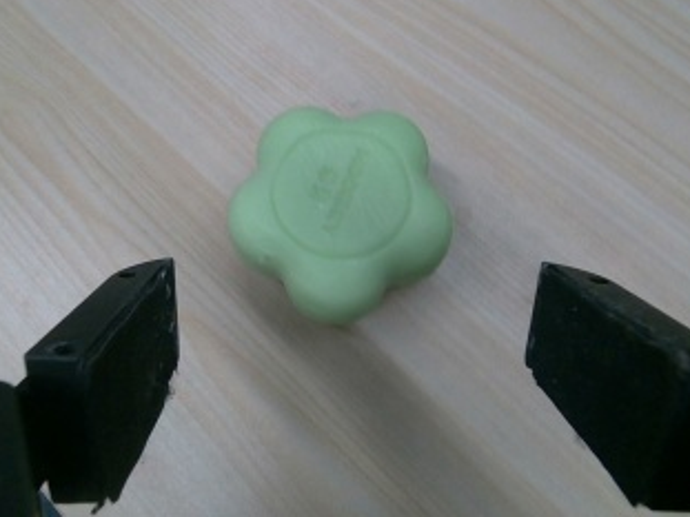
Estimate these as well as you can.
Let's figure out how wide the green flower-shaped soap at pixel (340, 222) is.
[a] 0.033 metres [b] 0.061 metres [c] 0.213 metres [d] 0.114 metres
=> b
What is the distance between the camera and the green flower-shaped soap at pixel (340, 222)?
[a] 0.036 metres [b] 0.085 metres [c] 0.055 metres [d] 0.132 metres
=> d
